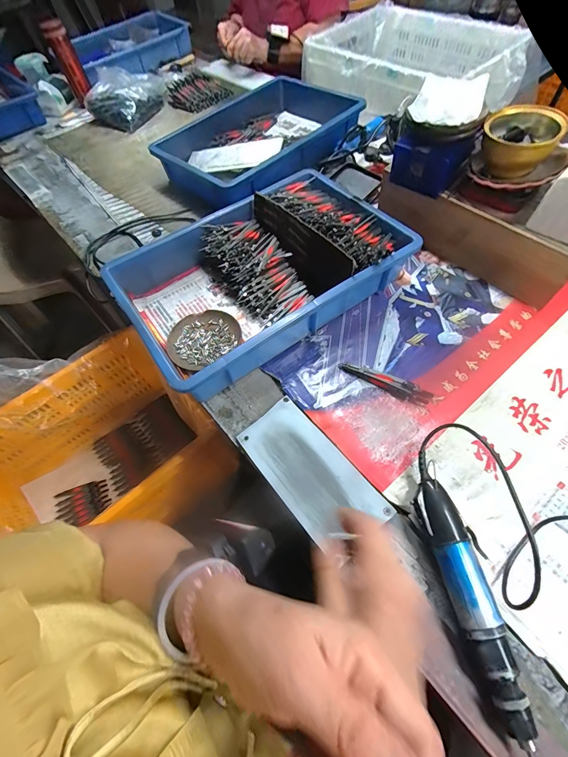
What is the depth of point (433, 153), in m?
0.462
